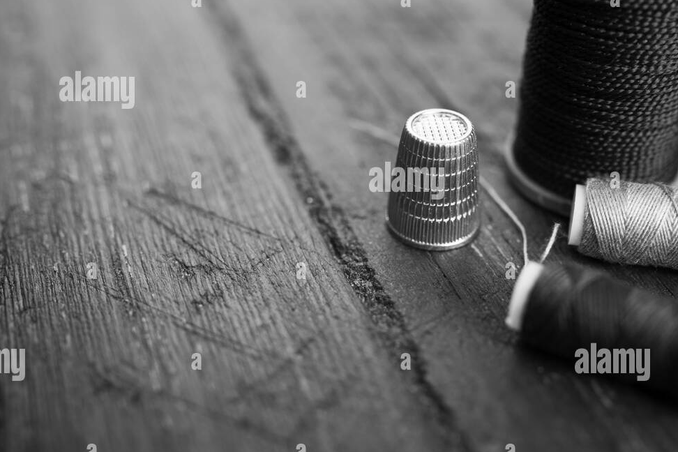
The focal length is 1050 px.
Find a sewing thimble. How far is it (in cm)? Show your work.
Position in the image: (436, 182)
Opposite edges: (430, 250), (439, 109)
Size in the image = √((439 − 430)² + (250 − 109)²) = 141 px
Real size ≈ 2.4 cm
Depth = focal length × real size / size in the image = 1050 × 2.4 / 141 = 17.9 cm
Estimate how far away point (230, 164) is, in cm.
20.8
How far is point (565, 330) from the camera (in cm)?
16.0
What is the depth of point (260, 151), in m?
0.213
